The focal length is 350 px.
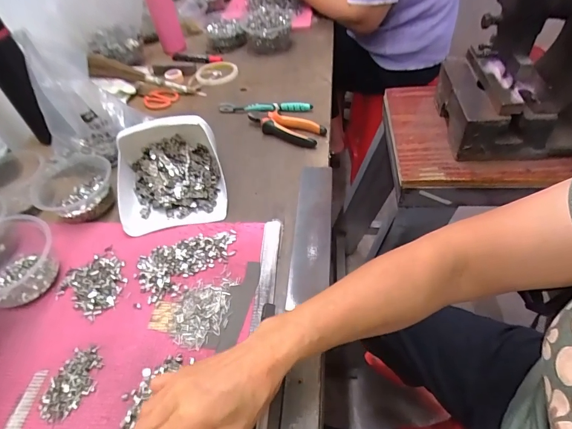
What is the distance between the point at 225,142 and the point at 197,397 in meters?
0.469

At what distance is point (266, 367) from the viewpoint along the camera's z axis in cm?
28.8

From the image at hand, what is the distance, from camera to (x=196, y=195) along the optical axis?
524 mm

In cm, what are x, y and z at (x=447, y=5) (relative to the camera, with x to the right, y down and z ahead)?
(47.2, -60.9, 103.4)

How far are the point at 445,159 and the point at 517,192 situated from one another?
0.122 m

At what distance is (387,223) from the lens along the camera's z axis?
2.316 ft

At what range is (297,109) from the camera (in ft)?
2.264

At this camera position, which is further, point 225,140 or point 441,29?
point 441,29

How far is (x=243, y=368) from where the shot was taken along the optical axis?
0.287 m

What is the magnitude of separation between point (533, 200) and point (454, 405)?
0.318m

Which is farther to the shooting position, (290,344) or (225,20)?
(225,20)

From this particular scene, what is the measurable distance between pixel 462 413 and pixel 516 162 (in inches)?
15.42

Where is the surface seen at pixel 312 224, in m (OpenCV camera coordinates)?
(0.037, 0.014, 0.484)

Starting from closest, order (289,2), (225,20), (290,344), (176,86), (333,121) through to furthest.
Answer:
(290,344)
(176,86)
(225,20)
(289,2)
(333,121)

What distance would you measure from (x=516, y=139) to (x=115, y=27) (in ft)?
2.810

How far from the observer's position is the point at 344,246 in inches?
47.05

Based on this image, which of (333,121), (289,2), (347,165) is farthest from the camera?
(347,165)

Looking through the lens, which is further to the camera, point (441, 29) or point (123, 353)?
point (441, 29)

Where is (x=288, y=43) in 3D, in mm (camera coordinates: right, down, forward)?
(5, -431, 894)

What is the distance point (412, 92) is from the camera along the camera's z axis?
2.509 ft

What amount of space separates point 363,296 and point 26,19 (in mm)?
911

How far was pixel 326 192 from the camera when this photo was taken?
1.722ft

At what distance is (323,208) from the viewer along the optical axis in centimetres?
50.3
